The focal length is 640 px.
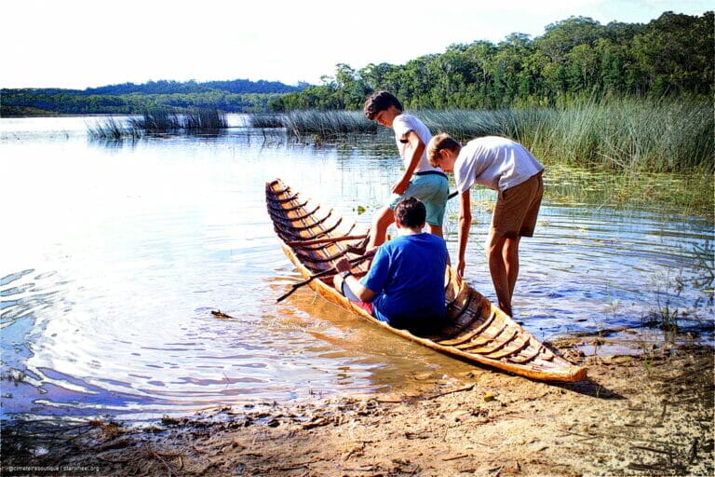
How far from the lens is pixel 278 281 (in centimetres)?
692

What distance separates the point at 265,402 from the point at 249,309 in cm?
209

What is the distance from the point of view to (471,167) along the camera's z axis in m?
4.93

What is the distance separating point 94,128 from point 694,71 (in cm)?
3155

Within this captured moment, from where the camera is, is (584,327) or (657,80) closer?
(584,327)

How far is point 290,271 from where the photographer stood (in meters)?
7.32

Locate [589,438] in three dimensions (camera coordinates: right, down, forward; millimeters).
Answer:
(1128, 969, 3100)

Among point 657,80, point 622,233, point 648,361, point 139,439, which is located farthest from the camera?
point 657,80

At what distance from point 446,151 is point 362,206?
5.93m

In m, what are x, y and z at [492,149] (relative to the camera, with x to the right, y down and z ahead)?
(1.05, -0.69, 4.96)

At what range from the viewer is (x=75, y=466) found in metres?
3.09

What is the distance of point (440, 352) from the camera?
15.2 feet

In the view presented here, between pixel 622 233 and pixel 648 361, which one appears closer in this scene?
pixel 648 361

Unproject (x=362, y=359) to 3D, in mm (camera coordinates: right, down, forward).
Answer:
(38, 891, 4719)

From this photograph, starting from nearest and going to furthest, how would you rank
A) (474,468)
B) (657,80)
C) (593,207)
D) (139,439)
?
(474,468)
(139,439)
(593,207)
(657,80)

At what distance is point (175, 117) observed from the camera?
32500 mm

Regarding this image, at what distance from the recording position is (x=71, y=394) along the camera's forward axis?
4.18 metres

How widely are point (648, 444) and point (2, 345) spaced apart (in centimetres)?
468

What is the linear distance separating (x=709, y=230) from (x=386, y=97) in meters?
4.54

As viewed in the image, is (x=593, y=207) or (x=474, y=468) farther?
(x=593, y=207)

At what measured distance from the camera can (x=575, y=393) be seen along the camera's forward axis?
12.2 feet

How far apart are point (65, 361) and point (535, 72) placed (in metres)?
45.0

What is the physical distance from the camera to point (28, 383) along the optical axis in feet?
14.3
